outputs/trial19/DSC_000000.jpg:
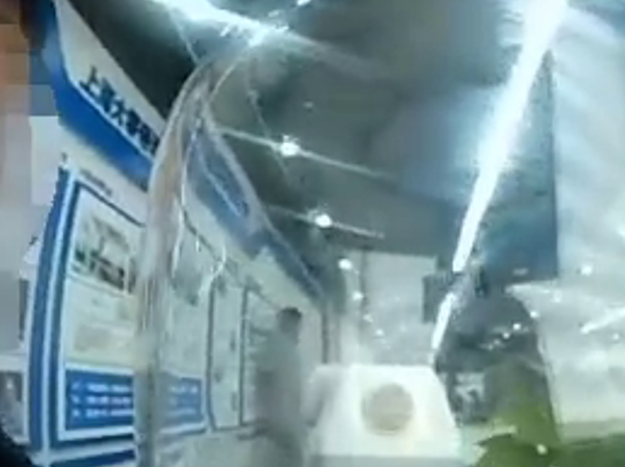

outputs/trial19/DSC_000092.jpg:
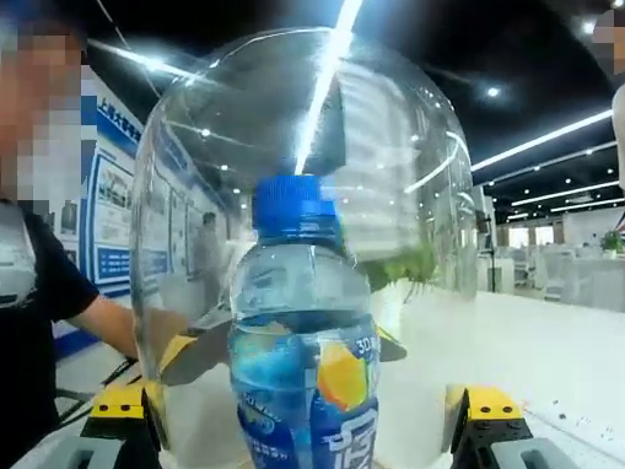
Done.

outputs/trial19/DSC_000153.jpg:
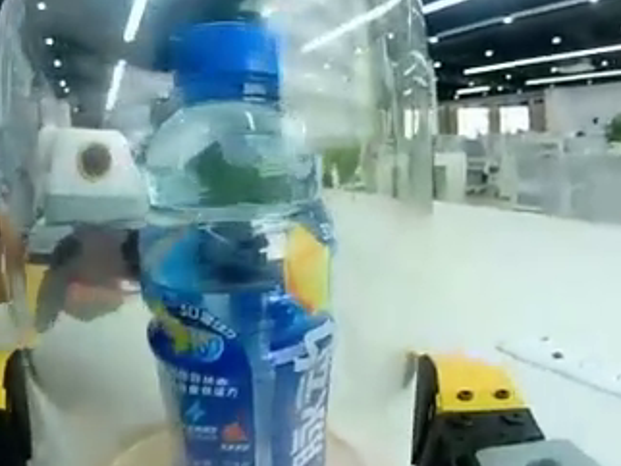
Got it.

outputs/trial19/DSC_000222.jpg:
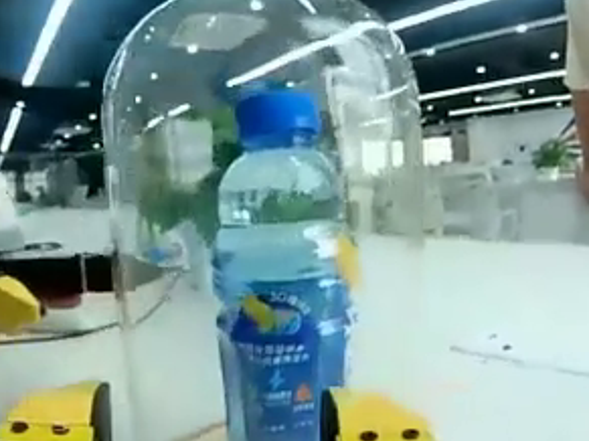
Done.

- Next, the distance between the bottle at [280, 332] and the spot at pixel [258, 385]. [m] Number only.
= 0.03
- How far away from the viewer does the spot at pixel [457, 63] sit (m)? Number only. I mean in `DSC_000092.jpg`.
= 1.99
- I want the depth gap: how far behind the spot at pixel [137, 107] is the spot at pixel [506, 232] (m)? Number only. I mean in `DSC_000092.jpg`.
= 2.22
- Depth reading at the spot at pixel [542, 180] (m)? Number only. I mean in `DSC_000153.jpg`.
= 2.58
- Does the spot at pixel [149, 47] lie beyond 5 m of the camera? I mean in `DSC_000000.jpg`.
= no
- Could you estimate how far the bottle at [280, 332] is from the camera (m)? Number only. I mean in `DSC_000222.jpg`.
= 0.18
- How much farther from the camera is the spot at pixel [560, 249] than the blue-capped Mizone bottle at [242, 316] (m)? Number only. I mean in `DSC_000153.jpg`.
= 0.51
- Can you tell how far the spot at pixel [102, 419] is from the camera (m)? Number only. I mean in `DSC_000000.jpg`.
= 2.20
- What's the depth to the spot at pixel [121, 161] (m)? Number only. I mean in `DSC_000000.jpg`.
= 2.51
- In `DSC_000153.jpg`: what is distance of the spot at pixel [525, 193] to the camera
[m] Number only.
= 2.72
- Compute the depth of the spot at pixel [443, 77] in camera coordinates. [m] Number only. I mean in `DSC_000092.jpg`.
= 2.26
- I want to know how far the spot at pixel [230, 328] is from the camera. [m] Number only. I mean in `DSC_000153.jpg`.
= 0.12
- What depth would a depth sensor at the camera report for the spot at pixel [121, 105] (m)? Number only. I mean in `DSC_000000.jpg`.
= 2.49
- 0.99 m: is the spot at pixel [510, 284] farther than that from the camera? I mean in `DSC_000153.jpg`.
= no
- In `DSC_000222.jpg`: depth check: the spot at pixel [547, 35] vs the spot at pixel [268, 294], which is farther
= spot at pixel [547, 35]
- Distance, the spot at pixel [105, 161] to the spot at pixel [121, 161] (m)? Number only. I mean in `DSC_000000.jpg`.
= 0.15
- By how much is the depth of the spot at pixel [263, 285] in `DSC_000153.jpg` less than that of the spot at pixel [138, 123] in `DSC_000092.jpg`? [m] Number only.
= 2.11
